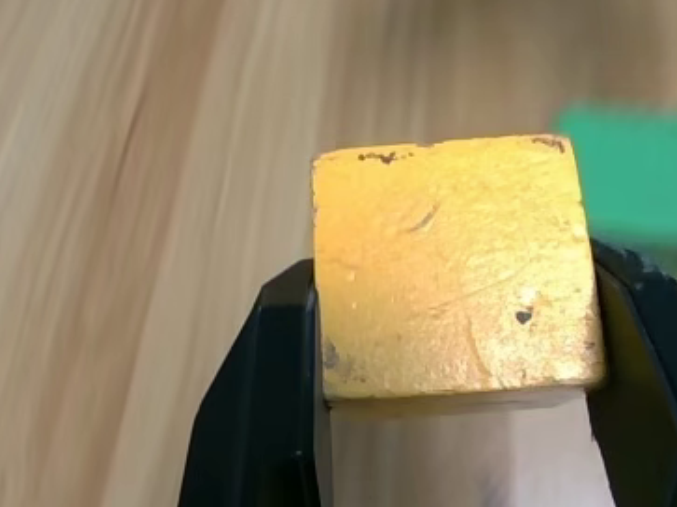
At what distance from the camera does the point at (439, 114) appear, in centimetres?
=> 30.0
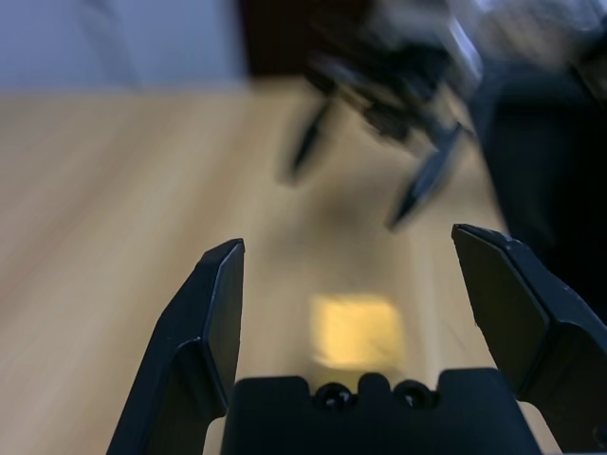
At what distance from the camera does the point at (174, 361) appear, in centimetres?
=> 7.4
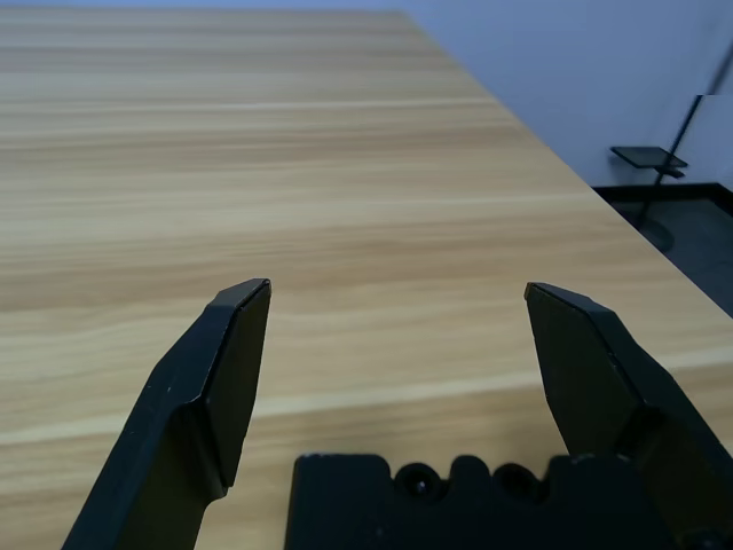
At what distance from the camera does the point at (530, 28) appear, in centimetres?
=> 119.8
